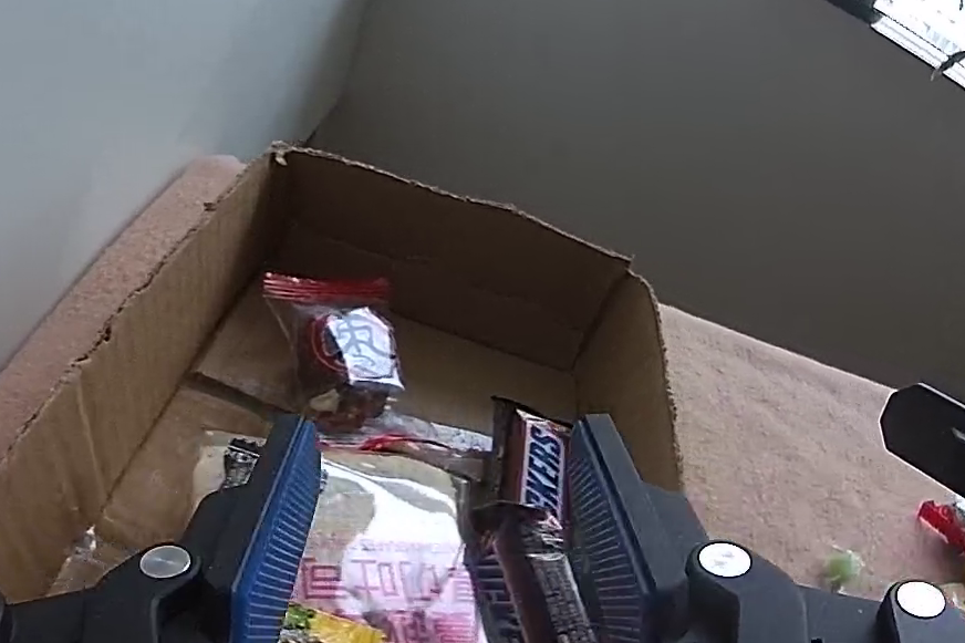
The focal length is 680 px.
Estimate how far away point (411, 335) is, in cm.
29.2
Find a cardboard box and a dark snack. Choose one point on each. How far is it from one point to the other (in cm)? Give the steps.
Cardboard box: pixel (502, 306), depth: about 29.4 cm
Dark snack: pixel (336, 321), depth: about 23.7 cm
Gap in the image plane: about 6.3 cm
Depth gap = 29.4 - 23.7 = 5.7 cm
Total distance = sqrt(gap in the image plane^2 + depth gap^2) = sqrt(6.3^2 + 5.7^2) = 8.5 cm
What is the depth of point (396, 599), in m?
0.150
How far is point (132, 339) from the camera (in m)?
0.183
